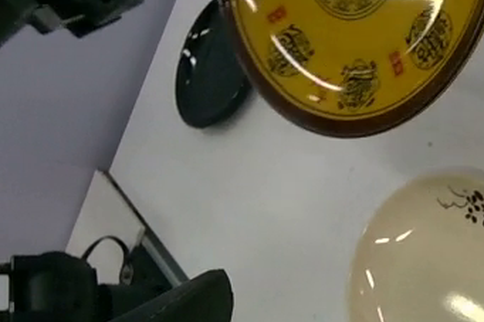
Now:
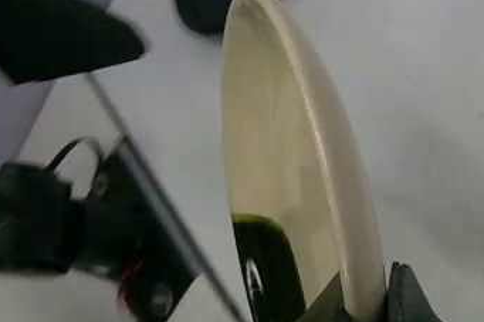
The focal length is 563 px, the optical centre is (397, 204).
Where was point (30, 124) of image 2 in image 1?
[65, 236]
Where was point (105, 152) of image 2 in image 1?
[130, 246]
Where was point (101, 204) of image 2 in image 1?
[125, 287]
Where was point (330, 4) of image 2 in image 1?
hidden
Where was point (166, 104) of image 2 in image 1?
[177, 193]
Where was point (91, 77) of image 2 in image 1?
[114, 185]
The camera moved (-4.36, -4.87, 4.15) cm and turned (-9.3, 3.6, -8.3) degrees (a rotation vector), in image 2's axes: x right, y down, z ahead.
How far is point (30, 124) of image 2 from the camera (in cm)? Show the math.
Same point in image 1: (65, 236)
Lens distortion: too large to triangulate
Depth by eye ≈ 70.7 cm
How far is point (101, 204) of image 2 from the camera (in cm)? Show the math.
Same point in image 1: (125, 287)
Lens distortion: small
Corrected for the turn = (125, 287) rotated by (9.3, -3.6, 8.3) degrees = (79, 153)
Disparity in y = 153 - 204 = -51 px
Pixels from centre = 153 - 204 = -51 px
Depth = (focal length × move down - pixels from centre × move ahead) / disparity = (563 × (-4.87) - (-51) × 4.15) / (-51) = (-2741.81 - (-211.65)) / (-51) = -2530.16 / (-51) = 49.6 cm
